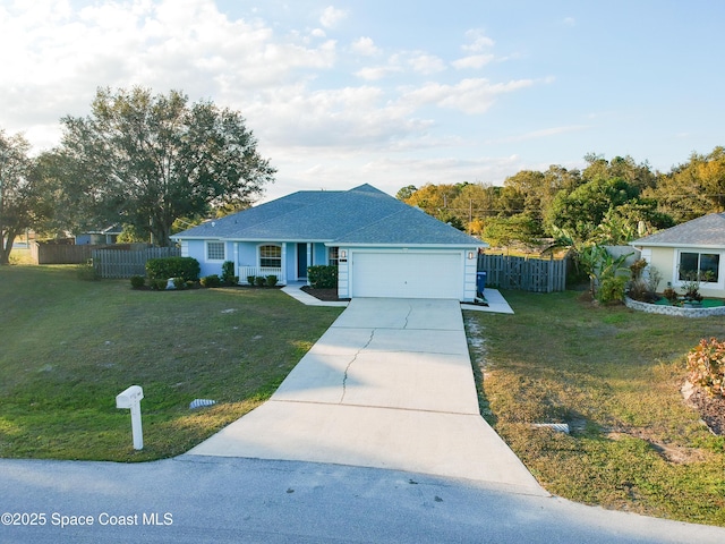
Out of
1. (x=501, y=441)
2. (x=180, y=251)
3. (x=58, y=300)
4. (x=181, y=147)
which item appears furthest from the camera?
(x=181, y=147)

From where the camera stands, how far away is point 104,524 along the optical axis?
4234 mm

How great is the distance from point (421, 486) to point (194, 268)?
59.9 feet

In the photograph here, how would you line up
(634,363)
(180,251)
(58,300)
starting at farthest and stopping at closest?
1. (180,251)
2. (58,300)
3. (634,363)

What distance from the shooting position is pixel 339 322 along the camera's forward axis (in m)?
13.2

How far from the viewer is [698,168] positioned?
38.7m

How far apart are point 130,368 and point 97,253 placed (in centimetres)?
1652

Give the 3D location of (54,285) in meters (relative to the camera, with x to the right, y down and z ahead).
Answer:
(-13.61, 0.58, 21.02)

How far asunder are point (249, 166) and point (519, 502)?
2859 cm

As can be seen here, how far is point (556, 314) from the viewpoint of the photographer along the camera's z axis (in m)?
14.8

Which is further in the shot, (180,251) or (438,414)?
(180,251)

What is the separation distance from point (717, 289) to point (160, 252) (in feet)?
77.6

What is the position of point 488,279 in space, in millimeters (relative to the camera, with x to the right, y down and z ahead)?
(5569, 325, 20938)

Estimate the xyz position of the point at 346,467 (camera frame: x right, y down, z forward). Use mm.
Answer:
(-184, 2193, 5328)

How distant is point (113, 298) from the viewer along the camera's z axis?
57.3 feet

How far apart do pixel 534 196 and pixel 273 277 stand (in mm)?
40596

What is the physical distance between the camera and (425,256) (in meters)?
16.8

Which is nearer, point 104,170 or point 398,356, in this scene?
point 398,356

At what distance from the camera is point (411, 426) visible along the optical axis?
662 cm

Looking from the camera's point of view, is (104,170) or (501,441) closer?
(501,441)

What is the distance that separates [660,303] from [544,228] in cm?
2504

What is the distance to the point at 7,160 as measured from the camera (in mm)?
30000

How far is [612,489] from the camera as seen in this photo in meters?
4.93
